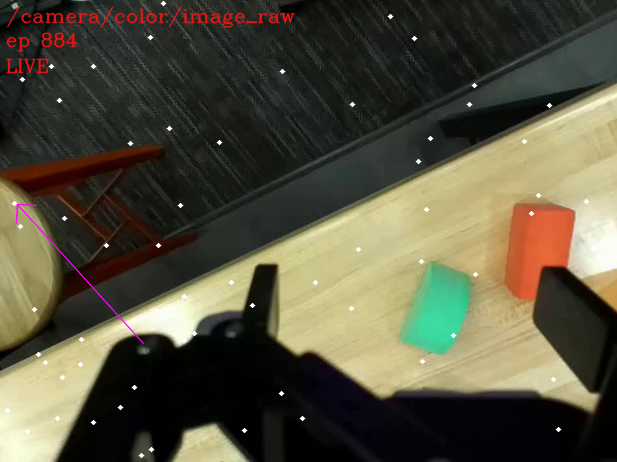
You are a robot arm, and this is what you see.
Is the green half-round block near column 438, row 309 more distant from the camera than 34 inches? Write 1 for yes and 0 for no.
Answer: 0
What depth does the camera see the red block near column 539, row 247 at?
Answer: 14.7 inches.
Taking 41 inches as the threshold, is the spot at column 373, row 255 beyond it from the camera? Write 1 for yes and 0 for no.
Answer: 0
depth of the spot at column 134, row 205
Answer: 59.0 inches.
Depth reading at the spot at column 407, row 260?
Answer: 16.9 inches.
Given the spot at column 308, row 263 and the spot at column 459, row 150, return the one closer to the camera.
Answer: The spot at column 308, row 263.
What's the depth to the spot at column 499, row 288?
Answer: 16.7 inches.
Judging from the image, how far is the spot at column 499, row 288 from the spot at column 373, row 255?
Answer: 4.7 inches.
